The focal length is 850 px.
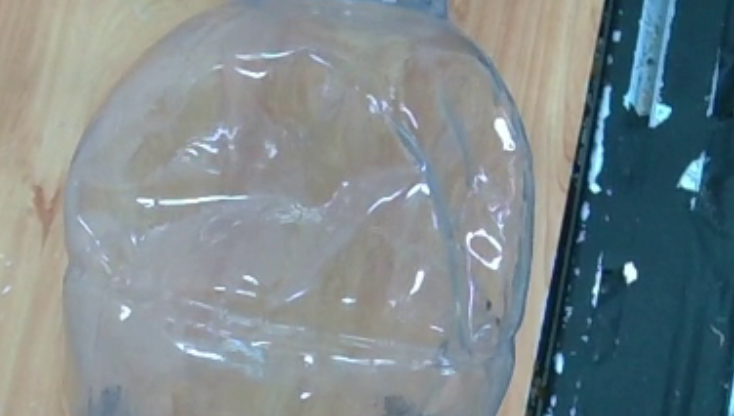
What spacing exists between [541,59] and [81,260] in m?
0.28

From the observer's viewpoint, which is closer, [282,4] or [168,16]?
[282,4]

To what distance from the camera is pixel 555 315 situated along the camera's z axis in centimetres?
32.4

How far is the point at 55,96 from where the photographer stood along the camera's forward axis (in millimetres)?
348

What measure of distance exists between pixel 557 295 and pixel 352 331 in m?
0.25

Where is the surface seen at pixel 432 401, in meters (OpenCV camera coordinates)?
(0.007, 0.020, 0.086)

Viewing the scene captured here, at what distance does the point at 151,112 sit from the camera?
0.302 feet

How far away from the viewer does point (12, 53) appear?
13.92 inches

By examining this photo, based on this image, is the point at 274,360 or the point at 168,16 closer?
the point at 274,360

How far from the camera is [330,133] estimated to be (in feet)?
0.29

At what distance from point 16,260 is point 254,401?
28.1 centimetres

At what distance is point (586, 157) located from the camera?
340 millimetres

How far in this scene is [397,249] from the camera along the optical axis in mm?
87

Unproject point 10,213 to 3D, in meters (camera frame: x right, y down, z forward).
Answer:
(-0.147, 0.002, 0.336)

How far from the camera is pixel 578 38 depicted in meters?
0.35

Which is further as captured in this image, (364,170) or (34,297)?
(34,297)

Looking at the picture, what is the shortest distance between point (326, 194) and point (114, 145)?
25mm

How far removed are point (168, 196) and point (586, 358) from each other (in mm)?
258

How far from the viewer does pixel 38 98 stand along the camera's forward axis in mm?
348

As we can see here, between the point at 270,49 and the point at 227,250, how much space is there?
2.2 centimetres

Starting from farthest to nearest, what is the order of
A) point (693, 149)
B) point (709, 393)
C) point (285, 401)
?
point (693, 149), point (709, 393), point (285, 401)

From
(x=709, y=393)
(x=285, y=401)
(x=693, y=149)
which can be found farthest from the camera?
(x=693, y=149)

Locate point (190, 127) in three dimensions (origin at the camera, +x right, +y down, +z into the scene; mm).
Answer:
(-19, -8, 90)
